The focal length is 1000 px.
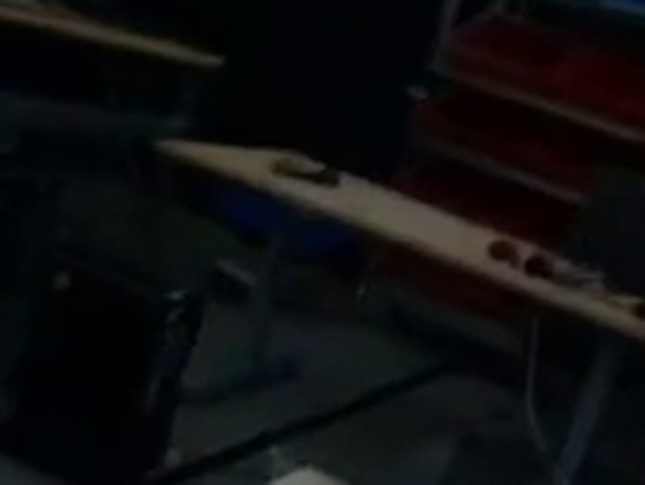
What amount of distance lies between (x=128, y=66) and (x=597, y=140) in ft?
5.662

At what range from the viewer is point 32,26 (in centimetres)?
349.4

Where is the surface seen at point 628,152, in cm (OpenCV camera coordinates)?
(112.3, -33.8, 358.5)

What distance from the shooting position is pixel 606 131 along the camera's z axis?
359.8 centimetres

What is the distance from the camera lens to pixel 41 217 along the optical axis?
2.924m

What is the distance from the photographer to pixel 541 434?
3.261 metres

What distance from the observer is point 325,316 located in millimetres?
4270

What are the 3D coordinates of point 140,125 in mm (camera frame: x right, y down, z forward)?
(-617, -412, 3869)

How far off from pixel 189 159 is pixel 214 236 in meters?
0.846

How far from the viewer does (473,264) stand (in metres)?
2.772

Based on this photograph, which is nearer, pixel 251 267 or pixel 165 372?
pixel 165 372

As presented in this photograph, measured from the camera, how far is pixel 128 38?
3.814 m

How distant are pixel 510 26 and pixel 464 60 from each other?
0.229 meters

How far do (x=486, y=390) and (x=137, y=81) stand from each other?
1728 millimetres

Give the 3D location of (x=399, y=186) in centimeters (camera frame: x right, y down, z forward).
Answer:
(31.0, -21.3, 392.1)

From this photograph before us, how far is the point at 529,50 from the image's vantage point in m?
3.830

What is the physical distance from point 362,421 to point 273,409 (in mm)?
302

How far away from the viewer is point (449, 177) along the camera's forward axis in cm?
381.0

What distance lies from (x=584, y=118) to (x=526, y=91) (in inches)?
10.08
